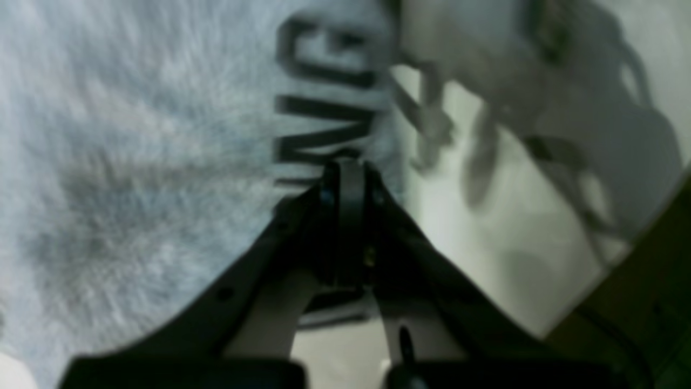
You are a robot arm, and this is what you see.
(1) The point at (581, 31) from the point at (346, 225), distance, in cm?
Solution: roughly 19.1 centimetres
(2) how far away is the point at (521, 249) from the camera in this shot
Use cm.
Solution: roughly 19.8 centimetres
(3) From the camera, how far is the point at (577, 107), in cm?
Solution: roughly 18.1 centimetres
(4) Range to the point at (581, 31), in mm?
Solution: roughly 172 millimetres
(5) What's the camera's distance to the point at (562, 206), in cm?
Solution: roughly 19.4 centimetres
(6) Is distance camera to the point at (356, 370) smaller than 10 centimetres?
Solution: no
